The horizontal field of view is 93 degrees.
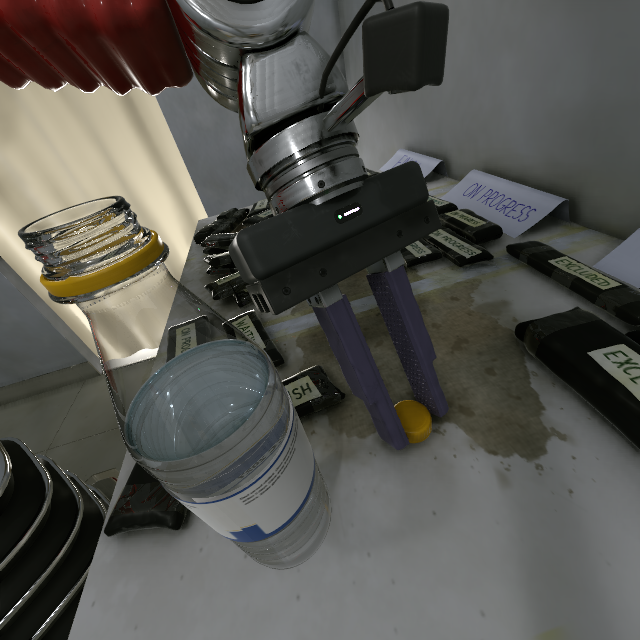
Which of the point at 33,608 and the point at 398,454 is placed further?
the point at 33,608

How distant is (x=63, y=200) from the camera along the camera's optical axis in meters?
1.174

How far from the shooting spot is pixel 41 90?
3.231 ft

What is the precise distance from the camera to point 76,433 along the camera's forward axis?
51.65 inches

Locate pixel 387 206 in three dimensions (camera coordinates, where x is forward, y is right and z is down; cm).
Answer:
(18.2, 4.1, -6.9)

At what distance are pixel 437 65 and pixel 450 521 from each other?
0.236 metres

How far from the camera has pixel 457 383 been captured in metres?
0.262

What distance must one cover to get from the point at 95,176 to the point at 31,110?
0.234m

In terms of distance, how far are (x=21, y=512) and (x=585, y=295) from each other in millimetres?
865

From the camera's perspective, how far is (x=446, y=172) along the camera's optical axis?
2.208 ft

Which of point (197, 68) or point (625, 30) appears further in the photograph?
point (625, 30)

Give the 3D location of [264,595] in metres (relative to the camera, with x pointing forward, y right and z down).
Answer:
(0.177, -0.033, 0.163)

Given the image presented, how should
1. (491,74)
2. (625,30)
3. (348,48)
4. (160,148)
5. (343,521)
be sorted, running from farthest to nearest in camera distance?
(160,148) > (348,48) > (491,74) > (625,30) > (343,521)

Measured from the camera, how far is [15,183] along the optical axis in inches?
44.16

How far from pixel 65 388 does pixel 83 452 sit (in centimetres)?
53.5

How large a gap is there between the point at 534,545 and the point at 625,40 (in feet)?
1.601

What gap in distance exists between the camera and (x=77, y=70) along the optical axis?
0.532 ft

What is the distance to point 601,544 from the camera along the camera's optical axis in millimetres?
165

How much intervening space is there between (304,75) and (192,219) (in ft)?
4.355

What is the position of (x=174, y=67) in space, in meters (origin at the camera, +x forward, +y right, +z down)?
(0.171, -0.083, -0.145)

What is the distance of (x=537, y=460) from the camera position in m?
0.203

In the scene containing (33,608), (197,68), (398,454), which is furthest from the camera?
(33,608)

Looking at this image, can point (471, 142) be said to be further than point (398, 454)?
Yes
